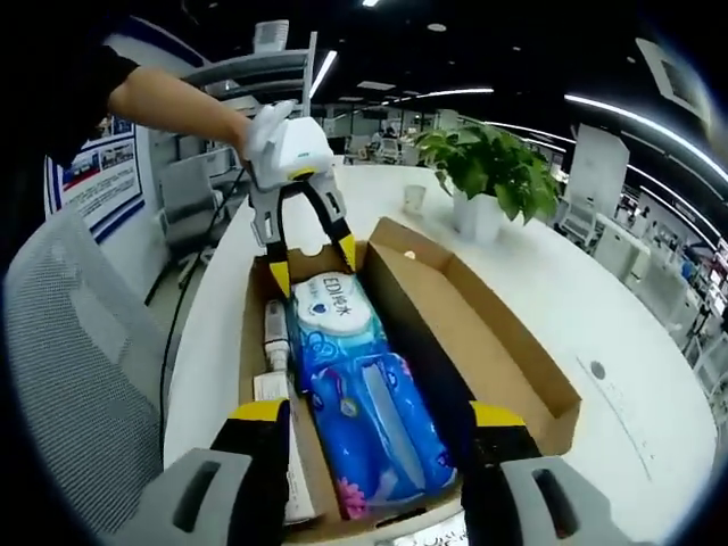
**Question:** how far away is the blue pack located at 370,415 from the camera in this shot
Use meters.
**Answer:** 0.162 m

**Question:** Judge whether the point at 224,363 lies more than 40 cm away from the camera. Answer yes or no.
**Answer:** No

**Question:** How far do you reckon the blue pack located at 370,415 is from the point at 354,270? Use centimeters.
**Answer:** 18.0 cm

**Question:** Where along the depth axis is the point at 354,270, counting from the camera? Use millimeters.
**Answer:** 296 mm

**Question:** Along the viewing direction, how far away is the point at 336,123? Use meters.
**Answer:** 5.317 m

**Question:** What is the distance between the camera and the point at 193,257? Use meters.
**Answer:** 1.618 m

